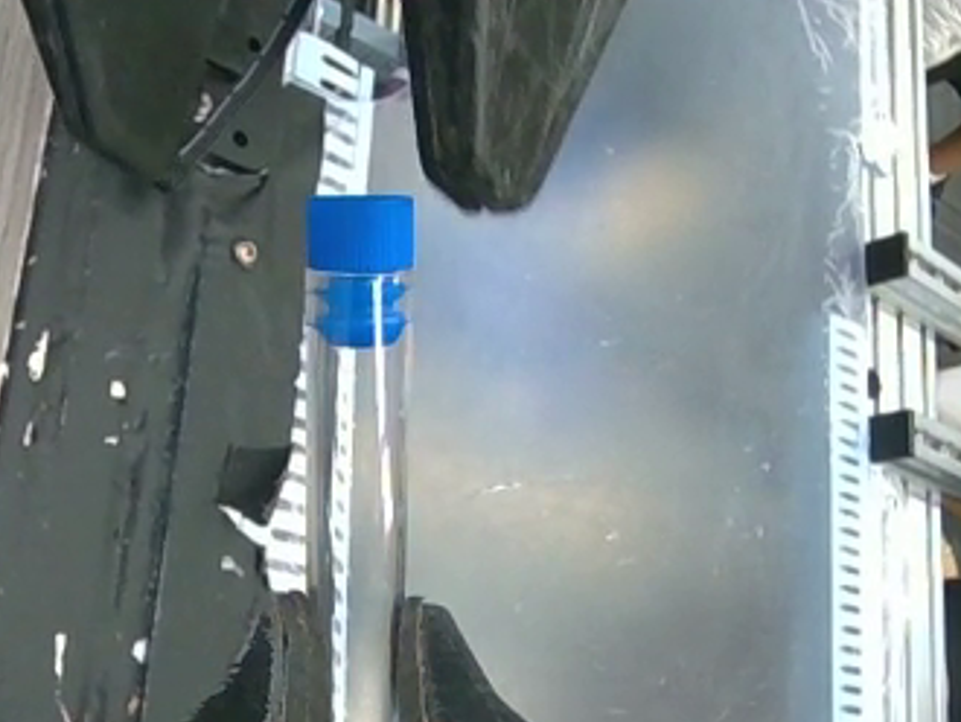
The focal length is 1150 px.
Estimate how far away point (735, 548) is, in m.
0.586
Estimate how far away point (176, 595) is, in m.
0.384
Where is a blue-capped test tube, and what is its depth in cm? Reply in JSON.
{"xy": [359, 234], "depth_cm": 12.9}
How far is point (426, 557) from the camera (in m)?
0.455
